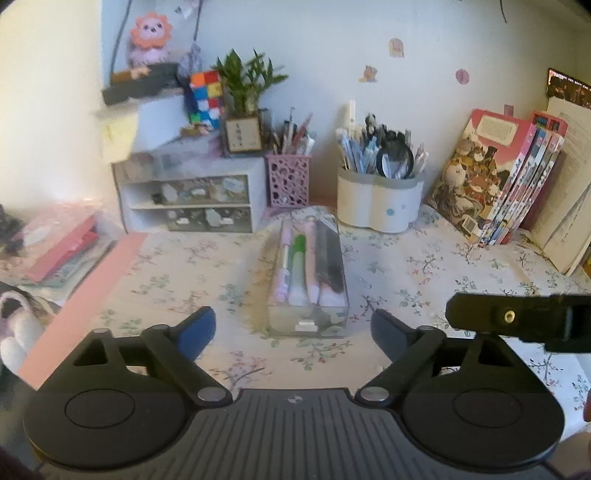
Q1. I need to know: is the floral tabletop at 185,265 nearer the camera than the purple cup at 287,179 is? (Y/N)
A1. Y

Q2. I need to know: is point 171,317 nearer the camera than point 213,108 is? (Y/N)
A2. Y

Q3. I need to know: is the white holder at 380,202 nearer the camera than the dark bar at 517,321 is? (Y/N)
A3. N

Q4. I need to know: is point 431,276 nearer the camera than point 362,400 is? (Y/N)
A4. N

